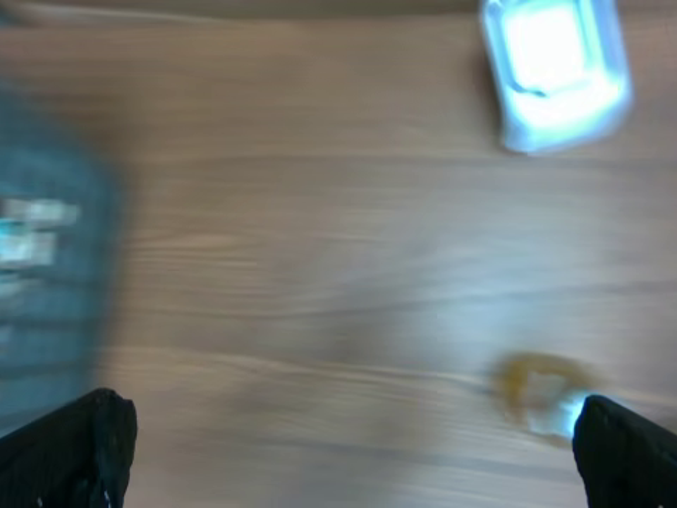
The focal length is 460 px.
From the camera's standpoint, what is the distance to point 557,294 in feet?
1.36

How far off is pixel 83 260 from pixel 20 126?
134 millimetres

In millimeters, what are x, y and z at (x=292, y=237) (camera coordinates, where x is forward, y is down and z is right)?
(464, -16, -46)

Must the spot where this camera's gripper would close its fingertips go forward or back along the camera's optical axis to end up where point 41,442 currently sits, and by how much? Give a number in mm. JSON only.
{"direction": "back", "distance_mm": 23}

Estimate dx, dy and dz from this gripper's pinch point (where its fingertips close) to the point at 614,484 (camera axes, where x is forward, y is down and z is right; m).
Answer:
(-0.013, 0.008, 0.050)

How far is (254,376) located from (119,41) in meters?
0.42

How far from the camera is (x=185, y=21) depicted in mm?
531

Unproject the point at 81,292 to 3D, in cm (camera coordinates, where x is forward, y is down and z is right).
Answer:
(43.7, 3.7, -24.4)

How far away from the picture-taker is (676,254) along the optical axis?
406 millimetres

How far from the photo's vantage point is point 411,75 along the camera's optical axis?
47.6cm

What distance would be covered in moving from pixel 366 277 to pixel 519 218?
0.516 ft

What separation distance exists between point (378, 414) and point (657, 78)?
1.382ft

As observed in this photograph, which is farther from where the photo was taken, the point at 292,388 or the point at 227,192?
the point at 227,192

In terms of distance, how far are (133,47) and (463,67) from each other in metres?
0.38

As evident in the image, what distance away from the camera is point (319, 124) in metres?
0.48

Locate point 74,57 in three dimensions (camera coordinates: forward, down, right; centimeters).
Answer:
(54.6, -23.4, -31.4)

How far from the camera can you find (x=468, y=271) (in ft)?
1.42

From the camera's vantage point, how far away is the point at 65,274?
0.41 metres

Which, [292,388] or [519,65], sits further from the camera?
[292,388]

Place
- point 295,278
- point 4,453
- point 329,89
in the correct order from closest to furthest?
point 4,453, point 295,278, point 329,89

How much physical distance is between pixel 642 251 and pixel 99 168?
53.6 cm

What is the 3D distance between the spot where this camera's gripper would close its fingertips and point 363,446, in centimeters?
35.4

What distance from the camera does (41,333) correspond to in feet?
1.26

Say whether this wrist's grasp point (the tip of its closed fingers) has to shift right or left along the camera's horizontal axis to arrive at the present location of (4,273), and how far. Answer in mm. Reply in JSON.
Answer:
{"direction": "left", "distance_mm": 250}

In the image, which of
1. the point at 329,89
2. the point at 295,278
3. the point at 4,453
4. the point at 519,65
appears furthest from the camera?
the point at 329,89

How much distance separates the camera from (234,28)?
0.52 m

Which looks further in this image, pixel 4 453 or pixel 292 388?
pixel 292 388
